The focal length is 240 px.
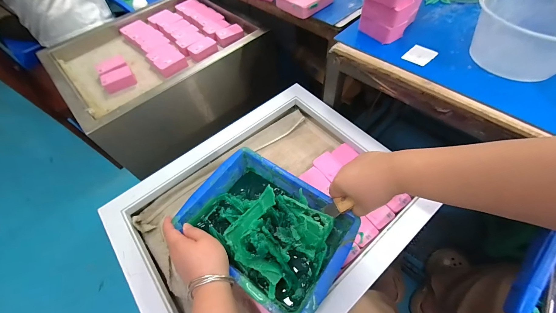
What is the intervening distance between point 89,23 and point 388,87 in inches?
38.02

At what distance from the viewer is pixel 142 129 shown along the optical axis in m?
0.600

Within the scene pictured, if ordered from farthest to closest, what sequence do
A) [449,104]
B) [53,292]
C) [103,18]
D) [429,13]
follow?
[53,292] → [103,18] → [429,13] → [449,104]

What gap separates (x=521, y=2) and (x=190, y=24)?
741 millimetres

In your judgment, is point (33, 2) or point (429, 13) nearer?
point (429, 13)

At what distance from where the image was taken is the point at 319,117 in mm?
552

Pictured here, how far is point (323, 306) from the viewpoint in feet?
1.149

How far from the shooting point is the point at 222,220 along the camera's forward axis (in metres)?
0.421

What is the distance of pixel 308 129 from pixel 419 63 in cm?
25.8

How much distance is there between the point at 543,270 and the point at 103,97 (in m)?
0.872

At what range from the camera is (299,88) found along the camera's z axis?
59.2cm

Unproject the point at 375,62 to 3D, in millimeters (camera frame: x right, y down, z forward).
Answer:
(163, -156, 401)

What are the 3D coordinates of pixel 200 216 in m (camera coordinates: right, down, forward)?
(-0.134, 0.103, 0.416)

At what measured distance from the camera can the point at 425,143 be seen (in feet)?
3.574

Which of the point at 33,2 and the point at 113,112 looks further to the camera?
the point at 33,2

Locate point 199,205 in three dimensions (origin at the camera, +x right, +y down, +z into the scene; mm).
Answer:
(-132, 83, 405)

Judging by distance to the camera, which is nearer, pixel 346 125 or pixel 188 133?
pixel 346 125

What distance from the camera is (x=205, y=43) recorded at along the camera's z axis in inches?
25.58

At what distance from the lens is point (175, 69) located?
62.3 centimetres

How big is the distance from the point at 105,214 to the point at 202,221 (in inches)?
7.42

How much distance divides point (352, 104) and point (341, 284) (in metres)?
0.924

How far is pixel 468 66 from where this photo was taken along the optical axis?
37.9 centimetres

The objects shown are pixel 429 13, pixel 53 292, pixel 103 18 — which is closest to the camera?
pixel 429 13
